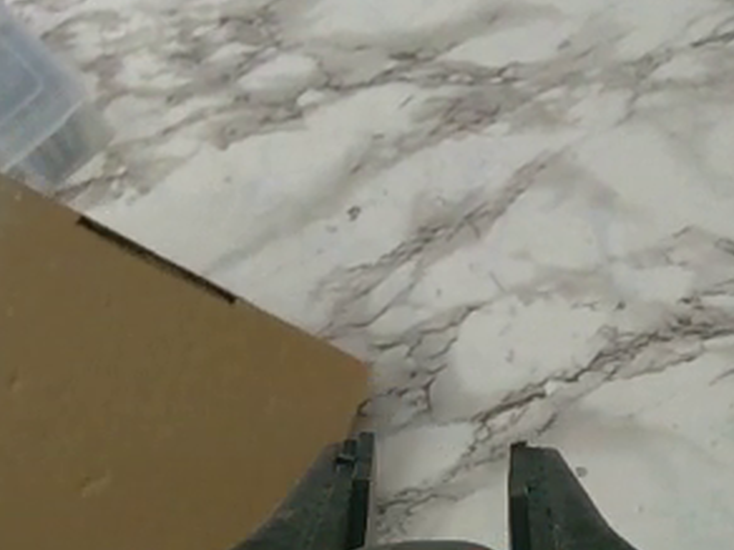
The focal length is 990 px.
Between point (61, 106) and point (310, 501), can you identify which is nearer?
point (310, 501)

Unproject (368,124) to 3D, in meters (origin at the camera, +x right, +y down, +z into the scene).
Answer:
(0.002, -0.074, 0.497)

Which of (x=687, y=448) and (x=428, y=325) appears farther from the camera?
(x=428, y=325)

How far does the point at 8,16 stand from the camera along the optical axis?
1.830ft

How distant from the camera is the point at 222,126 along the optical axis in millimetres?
530

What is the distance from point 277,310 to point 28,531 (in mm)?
176

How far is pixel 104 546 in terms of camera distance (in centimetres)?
31.9

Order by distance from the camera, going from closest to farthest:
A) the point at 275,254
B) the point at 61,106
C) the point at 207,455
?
the point at 207,455
the point at 275,254
the point at 61,106

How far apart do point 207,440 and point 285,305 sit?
13.6 cm

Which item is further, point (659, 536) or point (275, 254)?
point (275, 254)

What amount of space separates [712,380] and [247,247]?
0.749 feet

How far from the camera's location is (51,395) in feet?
1.037

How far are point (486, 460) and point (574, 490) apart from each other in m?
0.281

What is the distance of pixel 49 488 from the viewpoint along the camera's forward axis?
0.313 m

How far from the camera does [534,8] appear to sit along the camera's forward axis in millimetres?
497

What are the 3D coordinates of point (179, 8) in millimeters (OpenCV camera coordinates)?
(-104, -149, 584)

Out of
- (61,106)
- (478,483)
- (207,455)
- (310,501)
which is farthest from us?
(61,106)

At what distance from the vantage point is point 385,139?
0.489m

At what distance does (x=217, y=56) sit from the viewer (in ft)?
1.821

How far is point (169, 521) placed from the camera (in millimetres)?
326

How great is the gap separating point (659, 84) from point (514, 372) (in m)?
0.155

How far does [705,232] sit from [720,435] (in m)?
0.091

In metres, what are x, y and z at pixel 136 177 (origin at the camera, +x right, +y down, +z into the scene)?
(-0.117, -0.050, 0.533)
